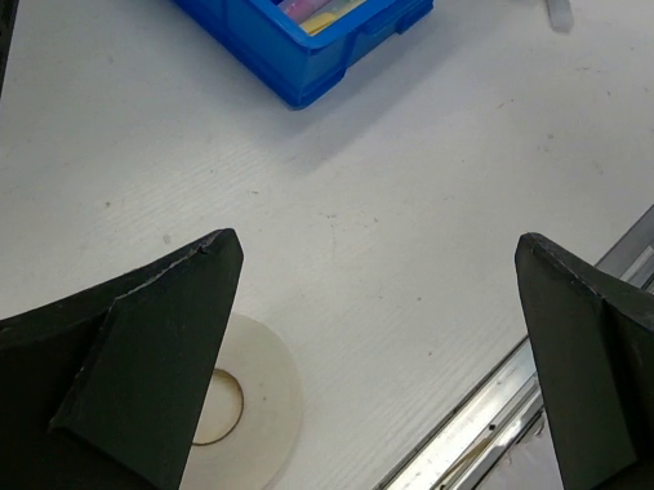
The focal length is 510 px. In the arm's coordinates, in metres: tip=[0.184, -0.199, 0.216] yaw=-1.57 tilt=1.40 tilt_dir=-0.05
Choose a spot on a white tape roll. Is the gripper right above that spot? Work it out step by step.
White tape roll: pixel (253, 409)
Where the gripper would land: (294, 359)
Error right in the image ≈ -0.021 m
Error up in the image ≈ -0.029 m
Image right, in the arm's axes = (cos(yaw), sin(yaw)) = (cos(-1.57), sin(-1.57)) = (0.001, -1.000)
Image up, in the arm's axes = (-sin(yaw), cos(yaw)) = (1.000, 0.001)
Move = error right * image right + error up * image up = -0.021 * (0.001, -1.000) + (-0.029) * (1.000, 0.001) = (-0.029, 0.021) m
Target = tip + move = (0.184, -0.199) + (-0.029, 0.021) = (0.155, -0.178) m
Distance to move = sqrt((-0.029)^2 + 0.021^2) = 0.036 m
Lined up (within 0.02 m)? 0.036 >= 0.02, so no
